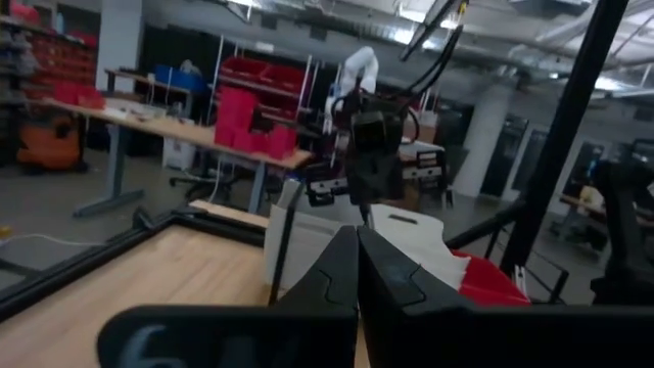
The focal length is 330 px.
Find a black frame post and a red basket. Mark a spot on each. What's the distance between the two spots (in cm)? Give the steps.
Black frame post: at (562, 124), depth ≈ 62.5 cm
Red basket: at (486, 275), depth ≈ 60.0 cm
Gap across the image ≈ 32.2 cm
Depth gap = 62.5 − 60.0 = 2.5 cm
Straight-line distance = √(gap across the image² + depth gap²) = √(32.2² + 2.5²) = 32.3 cm
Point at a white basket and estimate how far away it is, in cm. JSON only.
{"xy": [317, 224], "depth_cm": 47.7}
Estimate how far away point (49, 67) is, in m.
3.534
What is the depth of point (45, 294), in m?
0.427
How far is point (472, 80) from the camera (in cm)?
473.9
